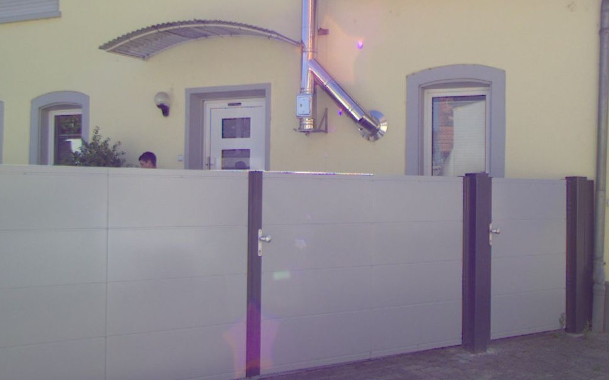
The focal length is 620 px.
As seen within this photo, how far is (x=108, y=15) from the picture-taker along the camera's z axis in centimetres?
910

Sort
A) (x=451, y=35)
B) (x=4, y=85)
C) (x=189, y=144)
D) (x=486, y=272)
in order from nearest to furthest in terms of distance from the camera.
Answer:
(x=486, y=272)
(x=451, y=35)
(x=189, y=144)
(x=4, y=85)

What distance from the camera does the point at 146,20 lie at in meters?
7.85

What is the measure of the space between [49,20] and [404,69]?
5600mm

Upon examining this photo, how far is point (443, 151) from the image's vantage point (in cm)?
757

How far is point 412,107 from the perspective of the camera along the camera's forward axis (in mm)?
7440

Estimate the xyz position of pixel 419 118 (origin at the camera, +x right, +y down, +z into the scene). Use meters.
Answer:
(1.41, -0.84, 7.57)

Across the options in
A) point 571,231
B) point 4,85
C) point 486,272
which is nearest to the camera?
point 486,272

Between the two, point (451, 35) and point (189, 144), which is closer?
point (451, 35)

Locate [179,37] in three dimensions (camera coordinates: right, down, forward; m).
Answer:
(-1.72, -2.03, 8.67)

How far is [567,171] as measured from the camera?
644 centimetres

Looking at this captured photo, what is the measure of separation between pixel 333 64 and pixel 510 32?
215 cm

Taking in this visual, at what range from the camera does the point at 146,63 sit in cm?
888

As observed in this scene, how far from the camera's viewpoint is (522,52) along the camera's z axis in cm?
695

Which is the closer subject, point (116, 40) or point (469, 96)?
point (469, 96)

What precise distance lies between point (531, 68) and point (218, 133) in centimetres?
422

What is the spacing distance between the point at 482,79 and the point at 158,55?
4440mm

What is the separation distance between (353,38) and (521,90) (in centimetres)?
213

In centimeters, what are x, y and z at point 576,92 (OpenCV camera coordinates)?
(295, -102, 670)

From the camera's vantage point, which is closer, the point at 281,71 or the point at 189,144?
the point at 281,71

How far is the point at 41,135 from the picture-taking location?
980cm

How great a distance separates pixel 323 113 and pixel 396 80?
100 centimetres

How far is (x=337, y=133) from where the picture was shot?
7798 mm
